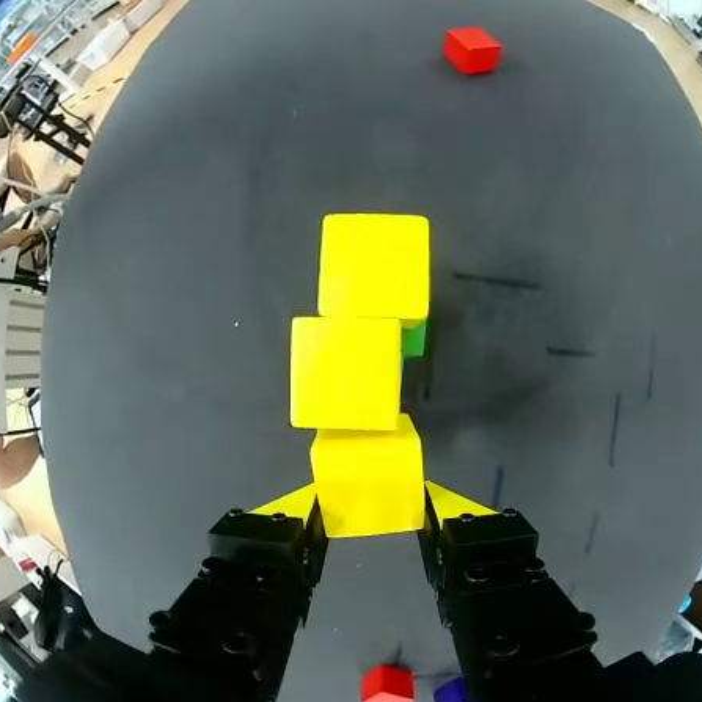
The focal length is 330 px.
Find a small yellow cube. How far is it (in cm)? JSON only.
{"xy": [346, 360], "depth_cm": 8.8}
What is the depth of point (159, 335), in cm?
17.6
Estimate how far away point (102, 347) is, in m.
0.18
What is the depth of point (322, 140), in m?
0.17
